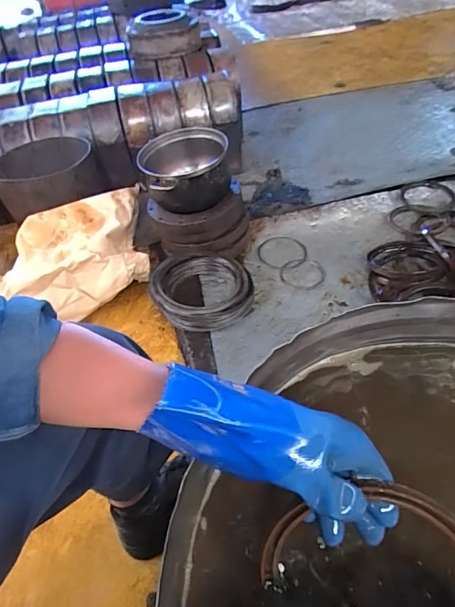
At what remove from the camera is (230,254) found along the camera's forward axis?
108.2cm

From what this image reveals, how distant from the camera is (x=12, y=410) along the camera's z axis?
33.5cm

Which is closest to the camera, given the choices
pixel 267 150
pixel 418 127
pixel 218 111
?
pixel 218 111

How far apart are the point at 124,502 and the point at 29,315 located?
381 millimetres

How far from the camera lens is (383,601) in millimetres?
387

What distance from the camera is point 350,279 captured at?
3.498 feet

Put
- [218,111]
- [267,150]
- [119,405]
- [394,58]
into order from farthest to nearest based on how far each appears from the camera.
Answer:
[394,58] > [267,150] > [218,111] > [119,405]

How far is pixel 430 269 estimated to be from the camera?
99.9 cm

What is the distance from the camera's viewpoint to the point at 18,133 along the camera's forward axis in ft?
4.300

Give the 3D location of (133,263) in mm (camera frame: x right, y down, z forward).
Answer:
(-223, -95, 1028)

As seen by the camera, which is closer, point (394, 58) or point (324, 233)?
point (324, 233)

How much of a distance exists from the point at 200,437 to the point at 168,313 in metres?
0.595

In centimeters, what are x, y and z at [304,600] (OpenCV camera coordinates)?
(7.1, 27.2, 39.9)

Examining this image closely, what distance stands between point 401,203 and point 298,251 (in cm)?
37.3

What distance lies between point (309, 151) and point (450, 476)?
4.188 feet

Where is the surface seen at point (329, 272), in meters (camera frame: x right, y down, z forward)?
(0.257, -0.078, 1.085)

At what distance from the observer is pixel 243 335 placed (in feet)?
3.116

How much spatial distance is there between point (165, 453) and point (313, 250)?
2.293ft

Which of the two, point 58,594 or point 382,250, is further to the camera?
point 382,250

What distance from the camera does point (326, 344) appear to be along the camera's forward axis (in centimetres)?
54.4

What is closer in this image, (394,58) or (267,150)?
(267,150)

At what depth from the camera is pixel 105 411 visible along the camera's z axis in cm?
35.0

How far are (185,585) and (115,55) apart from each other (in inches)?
70.88
